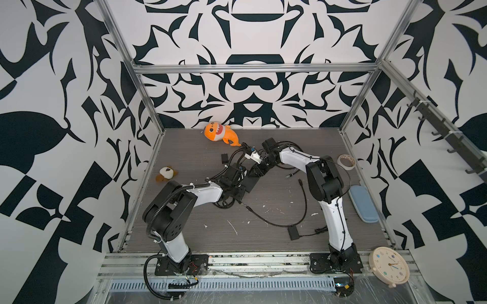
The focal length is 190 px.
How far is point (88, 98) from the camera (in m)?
0.70
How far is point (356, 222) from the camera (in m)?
0.87
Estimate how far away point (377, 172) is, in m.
0.97
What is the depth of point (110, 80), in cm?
81.9
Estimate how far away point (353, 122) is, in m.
1.21
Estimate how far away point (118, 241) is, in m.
0.86
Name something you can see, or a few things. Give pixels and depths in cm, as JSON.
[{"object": "blue glasses case", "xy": [364, 204], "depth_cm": 89.9}, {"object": "white double-sided tape roll", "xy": [347, 162], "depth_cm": 107.8}, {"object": "orange plush fish toy", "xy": [215, 131], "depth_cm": 110.6}, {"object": "aluminium frame", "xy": [396, 253], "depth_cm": 75.3}, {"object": "small brown plush toy", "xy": [166, 173], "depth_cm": 99.7}, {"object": "black braided ethernet cable", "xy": [251, 211], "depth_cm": 89.7}]
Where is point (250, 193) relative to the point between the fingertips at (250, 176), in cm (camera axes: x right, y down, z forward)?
0.1, 7.9, -4.3
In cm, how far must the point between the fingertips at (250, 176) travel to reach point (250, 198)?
11.5
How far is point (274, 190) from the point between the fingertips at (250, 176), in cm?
14.4
